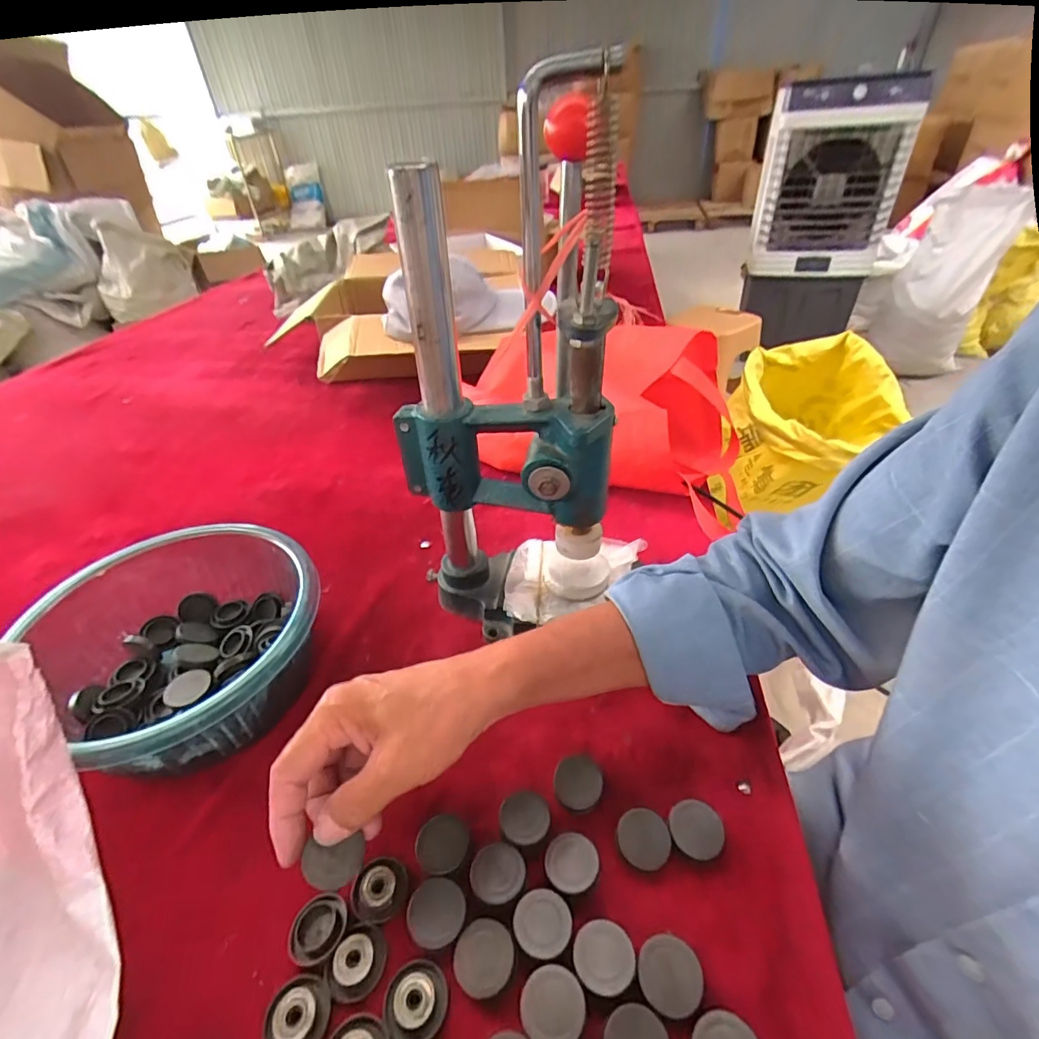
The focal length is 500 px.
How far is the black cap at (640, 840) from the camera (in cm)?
32.0
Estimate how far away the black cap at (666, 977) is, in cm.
26.9
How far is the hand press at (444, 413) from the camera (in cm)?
37.9
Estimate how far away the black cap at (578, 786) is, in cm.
34.8
